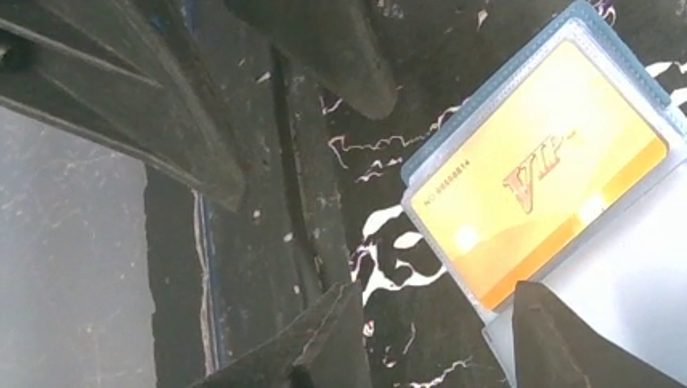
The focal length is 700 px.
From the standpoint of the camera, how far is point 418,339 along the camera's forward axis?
0.925 feet

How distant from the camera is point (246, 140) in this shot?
1.299 ft

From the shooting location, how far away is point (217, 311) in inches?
14.93

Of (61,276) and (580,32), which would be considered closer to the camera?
(580,32)

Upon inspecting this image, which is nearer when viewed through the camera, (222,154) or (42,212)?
(222,154)

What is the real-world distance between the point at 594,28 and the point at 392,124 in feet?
0.335

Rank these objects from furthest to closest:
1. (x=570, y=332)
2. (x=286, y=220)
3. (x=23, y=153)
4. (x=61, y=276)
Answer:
1. (x=23, y=153)
2. (x=61, y=276)
3. (x=286, y=220)
4. (x=570, y=332)

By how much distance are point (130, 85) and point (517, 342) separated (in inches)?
4.56

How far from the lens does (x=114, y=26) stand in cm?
17.6

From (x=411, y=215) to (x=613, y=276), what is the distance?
0.278 feet

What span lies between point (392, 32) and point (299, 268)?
0.121 meters

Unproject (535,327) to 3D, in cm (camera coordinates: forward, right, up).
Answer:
(10.9, 3.1, -2.2)

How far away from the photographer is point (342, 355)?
0.120 meters

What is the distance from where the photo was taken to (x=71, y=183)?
1.727ft

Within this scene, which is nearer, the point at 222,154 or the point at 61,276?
the point at 222,154

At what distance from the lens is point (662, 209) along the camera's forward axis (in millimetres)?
202

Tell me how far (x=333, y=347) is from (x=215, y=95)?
0.092 meters

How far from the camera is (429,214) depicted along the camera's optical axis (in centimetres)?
26.3

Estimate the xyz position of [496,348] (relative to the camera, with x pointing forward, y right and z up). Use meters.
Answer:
(0.235, 0.053, -0.054)

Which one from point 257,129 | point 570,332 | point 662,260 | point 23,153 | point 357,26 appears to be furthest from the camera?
point 23,153

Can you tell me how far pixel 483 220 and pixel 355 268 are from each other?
0.083 metres

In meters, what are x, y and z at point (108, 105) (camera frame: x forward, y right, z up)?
(0.192, -0.060, 0.023)

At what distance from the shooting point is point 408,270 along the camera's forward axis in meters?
0.292
